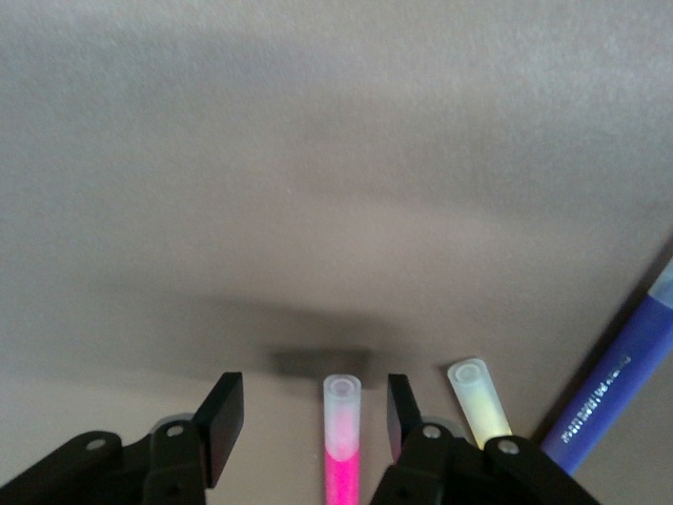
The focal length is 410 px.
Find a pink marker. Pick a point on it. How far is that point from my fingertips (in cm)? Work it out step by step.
Where the fingertips would meet: pixel (313, 411), depth ≈ 16.4 cm
Pink marker: pixel (340, 442), depth ≈ 17.8 cm
Forward = object depth - fingertip depth = 17.8 - 16.4 = 1.4 cm
Right of the fingertips ≈ 1.1 cm
Down from the fingertips ≈ 1.9 cm
Total distance = √(forward² + right² + down²) = √(1.4² + 1.1² + 1.9²) = 2.6 cm
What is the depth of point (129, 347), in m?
0.176
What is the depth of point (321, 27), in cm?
12.2
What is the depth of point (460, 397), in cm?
17.1
